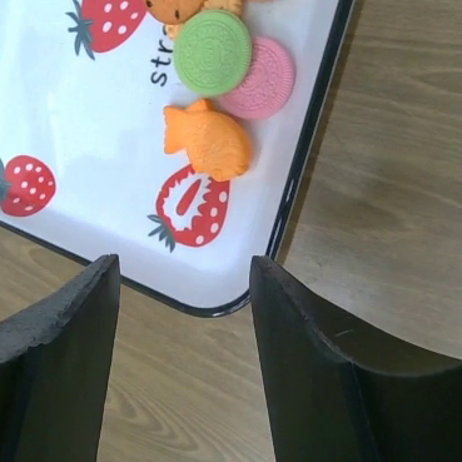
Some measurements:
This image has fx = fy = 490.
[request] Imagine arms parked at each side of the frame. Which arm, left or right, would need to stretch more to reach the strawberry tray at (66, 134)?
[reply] right
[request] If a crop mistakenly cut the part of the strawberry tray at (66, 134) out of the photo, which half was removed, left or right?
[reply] left
